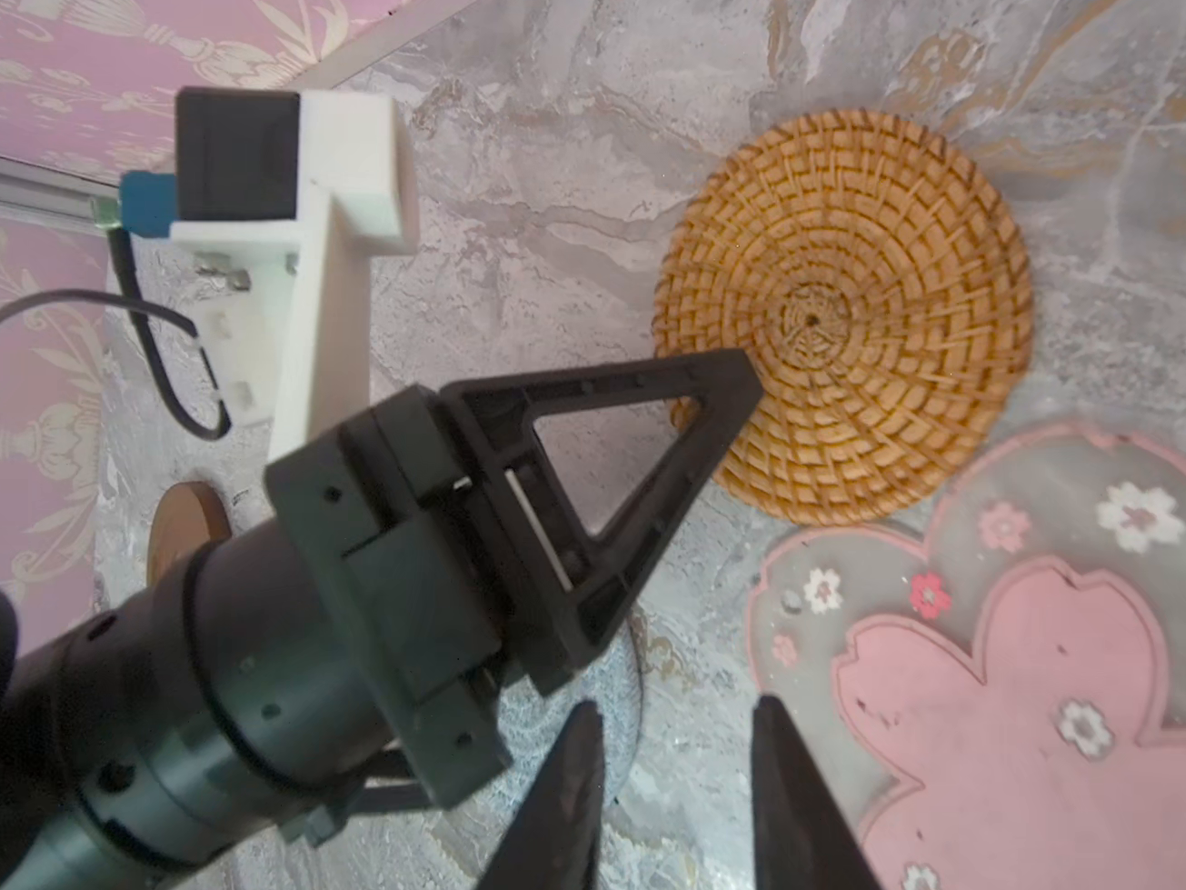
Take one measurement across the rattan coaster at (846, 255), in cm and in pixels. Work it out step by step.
Actual size ≈ 10.4 cm
Opposite edges: (763, 136), (932, 490)
Size in pixels = √((932 − 763)² + (490 − 136)²) = 392 px
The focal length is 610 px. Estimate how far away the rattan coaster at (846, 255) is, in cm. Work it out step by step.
Depth = focal length × actual size ÷ size in pixels = 610 × 10.4 ÷ 392 = 16.2 cm
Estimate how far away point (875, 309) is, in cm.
16.1
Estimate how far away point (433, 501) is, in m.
0.118
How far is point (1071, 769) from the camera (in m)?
0.137
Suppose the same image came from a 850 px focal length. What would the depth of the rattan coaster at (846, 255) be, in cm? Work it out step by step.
Depth = focal length × actual size ÷ size in pixels = 850 × 10.4 ÷ 392 = 22.6 cm
